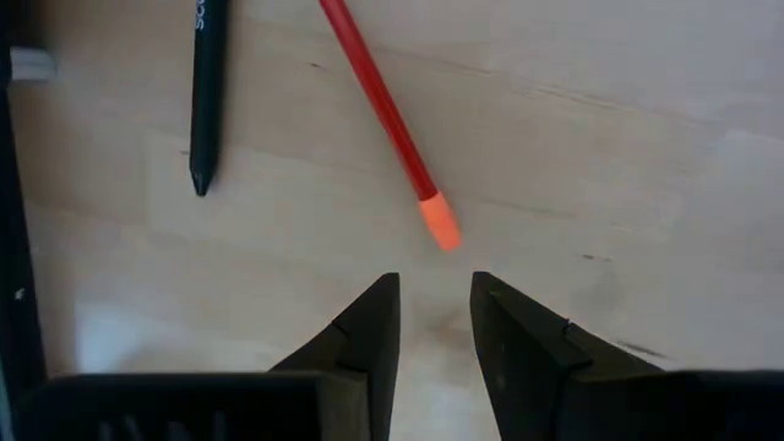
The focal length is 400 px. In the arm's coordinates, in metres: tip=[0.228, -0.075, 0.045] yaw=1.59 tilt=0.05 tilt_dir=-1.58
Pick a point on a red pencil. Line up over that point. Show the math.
Red pencil: pixel (436, 212)
Spot straight below the gripper: (427, 225)
Gap right in the image ≈ 0.004 m
Gap up in the image ≈ 0.006 m
Image right, in the arm's axes = (cos(yaw), sin(yaw)) = (cos(1.59), sin(1.59)) = (-0.019, 1.000)
Image up, in the arm's axes = (-sin(yaw), cos(yaw)) = (-1.000, -0.019)
Move = gap right * image right + gap up * image up = 0.004 * (-0.019, 1.000) + 0.006 * (-1.000, -0.019) = (-0.006, 0.004) m
Target = tip + move = (0.228, -0.075) + (-0.006, 0.004) = (0.222, -0.071) m
Length of the move = sqrt((-0.006)^2 + 0.004^2) = 0.007 m
Lined up to begin with (within 0.02 m)? 0.007 < 0.02, so yes
